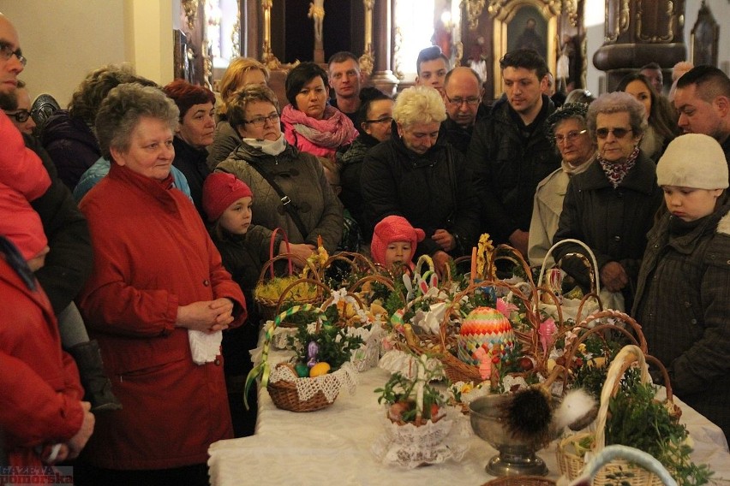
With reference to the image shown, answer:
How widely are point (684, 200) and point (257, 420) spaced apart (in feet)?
5.31

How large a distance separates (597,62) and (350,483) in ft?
19.0

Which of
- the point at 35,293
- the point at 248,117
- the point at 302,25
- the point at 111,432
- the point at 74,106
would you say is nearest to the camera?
the point at 35,293

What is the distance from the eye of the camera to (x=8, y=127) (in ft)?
7.54

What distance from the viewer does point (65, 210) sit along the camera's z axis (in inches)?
98.8

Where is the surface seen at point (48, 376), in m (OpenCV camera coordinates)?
(-0.79, 0.33, 2.17)

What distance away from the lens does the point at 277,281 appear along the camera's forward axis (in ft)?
11.4

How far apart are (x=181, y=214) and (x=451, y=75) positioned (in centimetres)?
271

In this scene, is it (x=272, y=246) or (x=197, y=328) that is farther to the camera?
(x=272, y=246)

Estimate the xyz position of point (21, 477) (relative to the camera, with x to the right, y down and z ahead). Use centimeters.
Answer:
(-84, 57, 211)

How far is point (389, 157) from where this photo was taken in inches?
175

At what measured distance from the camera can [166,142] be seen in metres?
2.84

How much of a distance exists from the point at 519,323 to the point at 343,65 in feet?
9.07

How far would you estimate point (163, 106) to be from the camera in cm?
283

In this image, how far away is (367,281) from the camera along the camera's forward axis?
3.45m

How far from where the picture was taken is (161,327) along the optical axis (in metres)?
2.68

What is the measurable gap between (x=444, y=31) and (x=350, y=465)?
1301 cm

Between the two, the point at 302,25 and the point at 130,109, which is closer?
the point at 130,109

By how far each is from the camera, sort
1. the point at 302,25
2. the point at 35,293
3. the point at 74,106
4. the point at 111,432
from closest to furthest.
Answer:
1. the point at 35,293
2. the point at 111,432
3. the point at 74,106
4. the point at 302,25

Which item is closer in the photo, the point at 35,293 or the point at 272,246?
the point at 35,293

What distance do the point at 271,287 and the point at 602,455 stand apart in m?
2.11

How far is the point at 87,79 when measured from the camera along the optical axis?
331cm

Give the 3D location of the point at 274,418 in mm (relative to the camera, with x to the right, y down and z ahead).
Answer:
(-257, 501, 2461)
